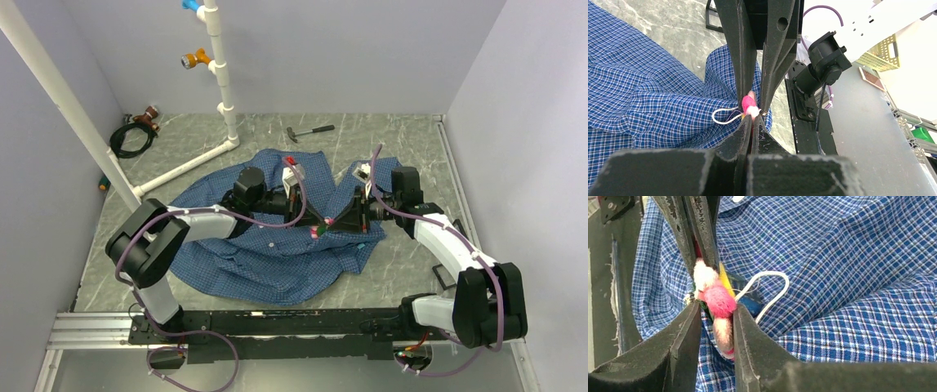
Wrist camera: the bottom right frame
What's the straight-line gap from fingertip to the brooch at x=716, y=296, in m?

0.016 metres

